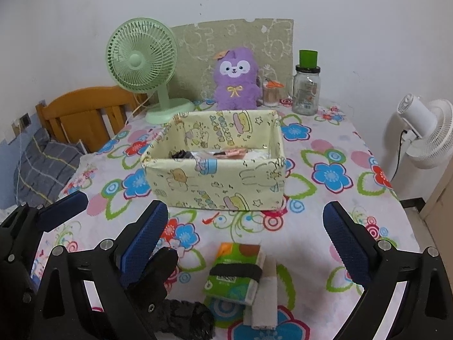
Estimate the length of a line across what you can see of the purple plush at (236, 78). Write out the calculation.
Physical size ≈ 12.8 cm
Endpoints: (214, 78), (256, 78)
Size in the image = 256 - 214 = 42 px
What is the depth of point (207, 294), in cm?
17.2
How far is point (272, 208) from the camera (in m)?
0.278
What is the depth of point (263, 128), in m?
0.370
